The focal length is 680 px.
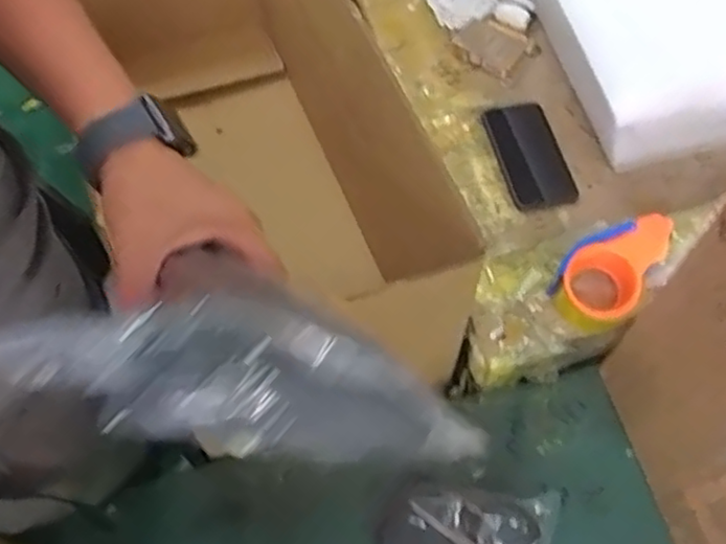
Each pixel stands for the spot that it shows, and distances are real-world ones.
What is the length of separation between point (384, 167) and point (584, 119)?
0.29m

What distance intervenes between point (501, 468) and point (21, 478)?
0.49 metres

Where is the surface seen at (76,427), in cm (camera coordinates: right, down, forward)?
(-24.1, 13.2, 57.0)

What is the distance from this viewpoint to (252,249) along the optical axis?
417 millimetres

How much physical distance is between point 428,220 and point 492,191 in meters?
0.16

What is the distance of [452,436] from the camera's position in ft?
1.19

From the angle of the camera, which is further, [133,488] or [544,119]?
[544,119]

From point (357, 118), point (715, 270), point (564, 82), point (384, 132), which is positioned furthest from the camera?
point (564, 82)

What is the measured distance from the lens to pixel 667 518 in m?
0.70

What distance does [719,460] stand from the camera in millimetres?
591

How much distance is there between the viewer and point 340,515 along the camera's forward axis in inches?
25.68

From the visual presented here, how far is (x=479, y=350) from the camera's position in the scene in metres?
0.74

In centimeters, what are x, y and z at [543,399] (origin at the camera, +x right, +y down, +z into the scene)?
(21.8, 15.5, 80.3)

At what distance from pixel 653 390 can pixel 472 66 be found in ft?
1.63

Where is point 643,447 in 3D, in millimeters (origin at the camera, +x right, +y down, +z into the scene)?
(312, 195, 728)

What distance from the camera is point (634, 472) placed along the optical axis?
0.74 meters

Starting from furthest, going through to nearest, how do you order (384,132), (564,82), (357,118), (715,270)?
1. (564,82)
2. (357,118)
3. (384,132)
4. (715,270)

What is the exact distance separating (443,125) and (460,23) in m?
0.17

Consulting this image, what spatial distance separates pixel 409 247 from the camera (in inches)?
31.11

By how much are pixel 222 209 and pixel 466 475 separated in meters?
0.45

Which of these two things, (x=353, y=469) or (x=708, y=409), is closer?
(x=708, y=409)

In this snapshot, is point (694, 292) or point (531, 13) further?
point (531, 13)

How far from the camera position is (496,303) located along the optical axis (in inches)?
29.50
